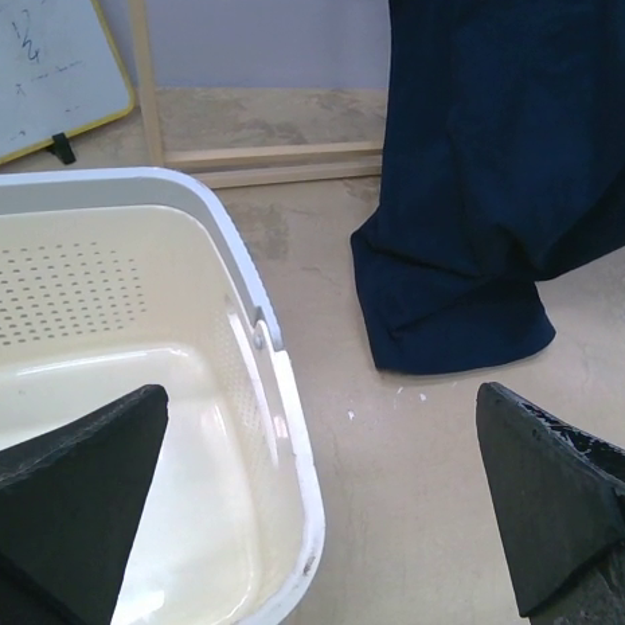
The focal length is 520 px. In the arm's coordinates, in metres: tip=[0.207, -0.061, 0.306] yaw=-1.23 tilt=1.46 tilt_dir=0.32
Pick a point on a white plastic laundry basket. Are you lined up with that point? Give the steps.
White plastic laundry basket: pixel (114, 195)
Going straight down, the gripper lands at: (265, 565)
Gap right in the image ≈ -0.114 m
Gap up in the image ≈ 0.172 m
Image right, in the arm's axes = (cos(yaw), sin(yaw)) = (cos(-1.23), sin(-1.23)) = (0.334, -0.942)
Image up, in the arm's axes = (-sin(yaw), cos(yaw)) = (0.942, 0.334)
Move = gap right * image right + gap up * image up = -0.114 * (0.334, -0.942) + 0.172 * (0.942, 0.334) = (0.124, 0.165) m
New position = tip + move = (0.207, -0.061) + (0.124, 0.165) = (0.331, 0.104) m
Length of the move = sqrt(0.124^2 + 0.165^2) = 0.206 m
Lined up (within 0.02 m)? 0.206 >= 0.02, so no
